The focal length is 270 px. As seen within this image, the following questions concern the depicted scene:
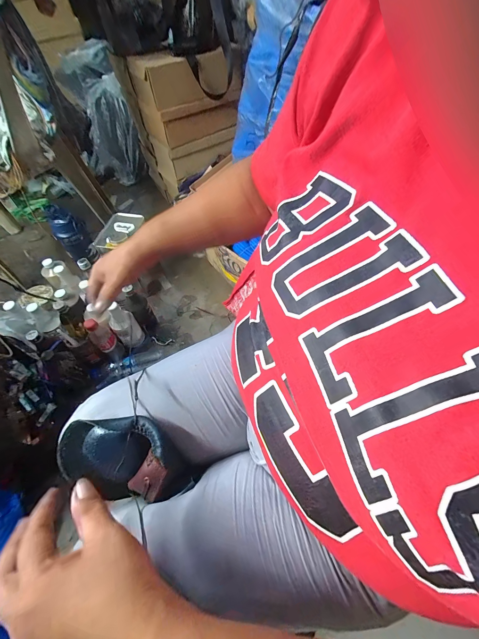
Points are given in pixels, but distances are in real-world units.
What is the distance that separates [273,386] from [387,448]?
10.1 centimetres

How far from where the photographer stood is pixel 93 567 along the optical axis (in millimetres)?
171

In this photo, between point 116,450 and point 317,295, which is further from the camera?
point 116,450

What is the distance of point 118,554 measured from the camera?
0.586 ft

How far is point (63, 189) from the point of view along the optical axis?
1245 millimetres

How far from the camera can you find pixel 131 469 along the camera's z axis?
306 millimetres

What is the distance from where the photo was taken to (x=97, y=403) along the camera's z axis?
0.334 meters

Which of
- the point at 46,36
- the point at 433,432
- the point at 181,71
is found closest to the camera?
the point at 433,432

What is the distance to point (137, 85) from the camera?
2.627ft

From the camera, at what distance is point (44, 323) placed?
75.6cm

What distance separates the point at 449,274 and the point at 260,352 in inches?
5.61

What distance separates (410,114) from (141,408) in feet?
1.103

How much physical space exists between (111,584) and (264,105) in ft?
2.696

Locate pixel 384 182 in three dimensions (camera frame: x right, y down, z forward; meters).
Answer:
(0.083, -0.078, 0.154)

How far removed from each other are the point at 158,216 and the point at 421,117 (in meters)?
0.309

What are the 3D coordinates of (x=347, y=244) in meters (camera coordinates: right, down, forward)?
(0.066, -0.046, 0.165)

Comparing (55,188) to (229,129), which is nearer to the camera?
(229,129)

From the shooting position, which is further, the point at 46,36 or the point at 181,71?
the point at 46,36

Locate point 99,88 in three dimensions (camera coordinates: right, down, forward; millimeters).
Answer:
(-606, -998, 1161)

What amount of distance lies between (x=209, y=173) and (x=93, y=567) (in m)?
1.090

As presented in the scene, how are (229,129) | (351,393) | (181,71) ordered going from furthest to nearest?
1. (229,129)
2. (181,71)
3. (351,393)

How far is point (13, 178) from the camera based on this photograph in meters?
0.708

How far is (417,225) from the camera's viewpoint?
0.143 meters
